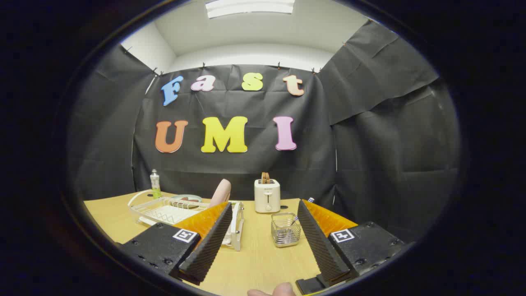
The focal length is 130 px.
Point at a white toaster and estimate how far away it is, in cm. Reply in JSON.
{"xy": [267, 195], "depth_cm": 58.7}
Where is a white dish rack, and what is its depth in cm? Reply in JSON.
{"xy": [164, 211], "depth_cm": 39.9}
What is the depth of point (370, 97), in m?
0.560
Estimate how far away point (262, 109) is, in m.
1.042
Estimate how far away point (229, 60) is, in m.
1.044
